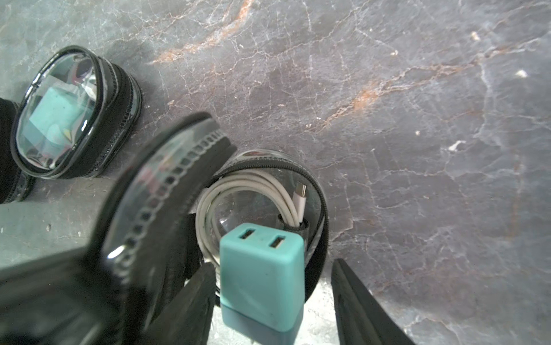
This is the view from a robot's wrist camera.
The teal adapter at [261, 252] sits 26mm from the gripper's fingertips.
